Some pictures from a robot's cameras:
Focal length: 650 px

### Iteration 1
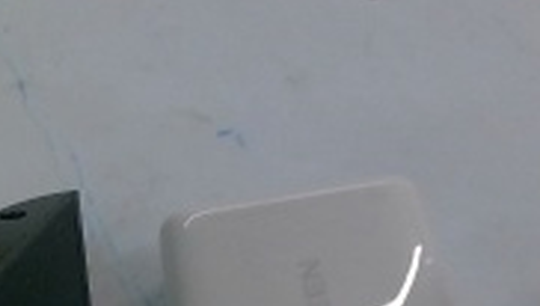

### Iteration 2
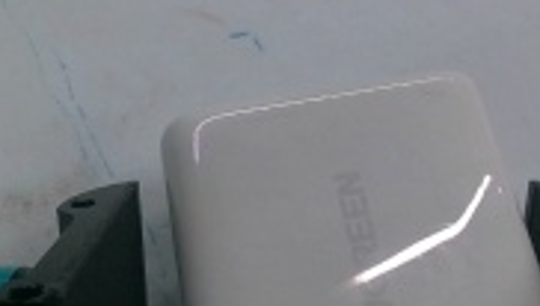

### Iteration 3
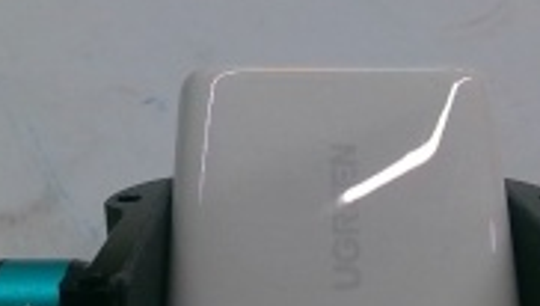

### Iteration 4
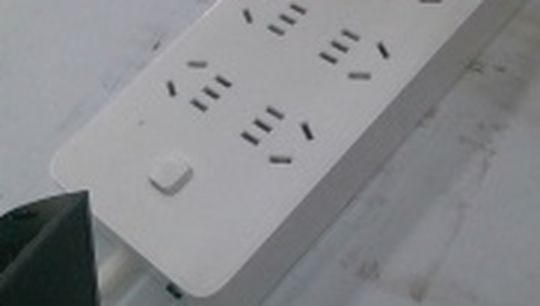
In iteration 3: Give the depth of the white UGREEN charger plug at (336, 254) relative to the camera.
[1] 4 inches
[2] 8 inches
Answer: 1
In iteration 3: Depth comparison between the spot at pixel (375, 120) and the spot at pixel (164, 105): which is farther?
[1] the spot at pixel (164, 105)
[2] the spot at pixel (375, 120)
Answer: 1
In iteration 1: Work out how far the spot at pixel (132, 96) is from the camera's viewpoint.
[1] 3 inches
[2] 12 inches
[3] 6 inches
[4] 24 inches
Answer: 3
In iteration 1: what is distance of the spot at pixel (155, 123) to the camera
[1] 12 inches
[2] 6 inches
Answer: 2
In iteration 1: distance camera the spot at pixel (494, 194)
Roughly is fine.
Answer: 6 inches
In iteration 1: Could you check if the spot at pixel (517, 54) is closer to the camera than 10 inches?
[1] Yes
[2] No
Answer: 1
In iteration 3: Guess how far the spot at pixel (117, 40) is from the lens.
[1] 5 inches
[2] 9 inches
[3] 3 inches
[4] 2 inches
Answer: 2
